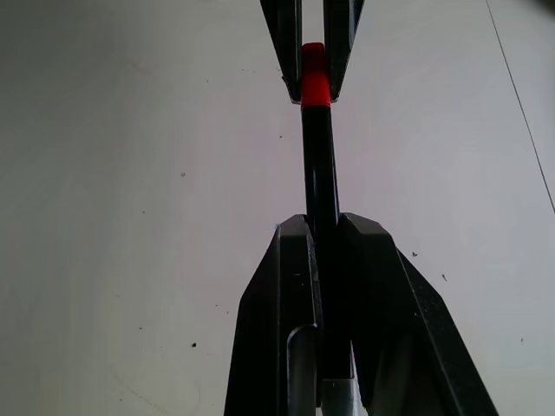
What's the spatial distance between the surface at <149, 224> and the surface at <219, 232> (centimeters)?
3.4 cm
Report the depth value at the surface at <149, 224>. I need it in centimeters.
16.5 cm
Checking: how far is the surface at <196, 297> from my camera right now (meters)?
0.157 m
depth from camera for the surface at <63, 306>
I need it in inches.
5.6 in
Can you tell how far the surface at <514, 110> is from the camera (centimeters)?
27.6 cm
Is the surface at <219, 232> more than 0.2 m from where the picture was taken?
no
